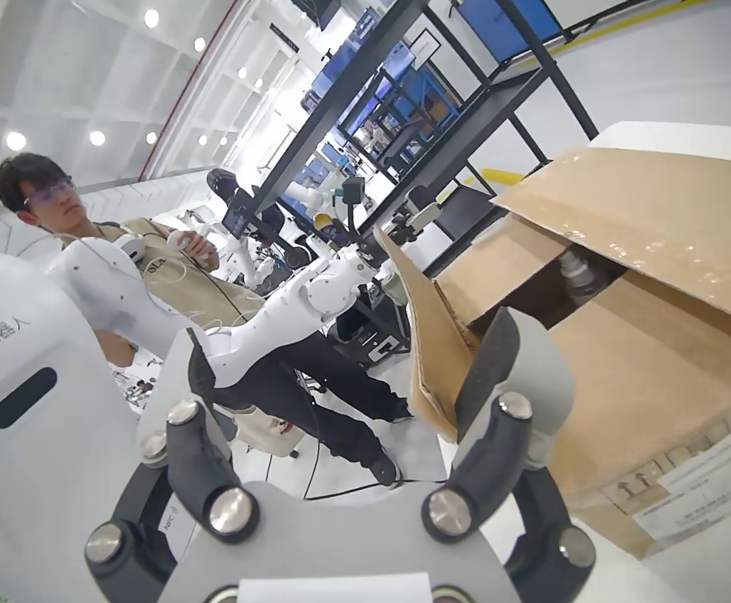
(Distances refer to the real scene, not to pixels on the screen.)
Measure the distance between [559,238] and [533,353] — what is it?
0.268 metres

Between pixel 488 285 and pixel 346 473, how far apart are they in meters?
1.388

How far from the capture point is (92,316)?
0.413 metres

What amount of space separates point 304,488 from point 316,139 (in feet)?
5.353

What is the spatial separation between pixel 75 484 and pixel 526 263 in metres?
0.493

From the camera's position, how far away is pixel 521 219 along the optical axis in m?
0.351

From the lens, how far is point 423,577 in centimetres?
4.9

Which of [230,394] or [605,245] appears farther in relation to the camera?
[230,394]

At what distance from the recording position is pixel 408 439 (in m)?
1.269

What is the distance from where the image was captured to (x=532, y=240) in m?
0.316

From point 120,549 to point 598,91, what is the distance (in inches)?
108.70

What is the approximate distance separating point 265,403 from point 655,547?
3.032 feet

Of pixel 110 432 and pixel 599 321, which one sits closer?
pixel 599 321

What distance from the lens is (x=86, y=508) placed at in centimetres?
25.6

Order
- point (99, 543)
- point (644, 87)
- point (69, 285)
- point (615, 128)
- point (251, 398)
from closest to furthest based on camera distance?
point (99, 543) → point (69, 285) → point (615, 128) → point (251, 398) → point (644, 87)

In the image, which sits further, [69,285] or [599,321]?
[69,285]

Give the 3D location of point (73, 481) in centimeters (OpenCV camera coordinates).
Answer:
(-27.8, 17.1, 24.8)

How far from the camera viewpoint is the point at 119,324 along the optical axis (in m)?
0.452

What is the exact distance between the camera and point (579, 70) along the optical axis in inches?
86.67

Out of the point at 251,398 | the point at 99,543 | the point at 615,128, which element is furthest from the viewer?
the point at 251,398

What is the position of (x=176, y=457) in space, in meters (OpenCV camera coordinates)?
(-0.046, 0.038, 0.067)

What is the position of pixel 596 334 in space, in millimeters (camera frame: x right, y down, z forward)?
(164, 25, 207)

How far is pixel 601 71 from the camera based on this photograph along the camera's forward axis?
194.8 cm
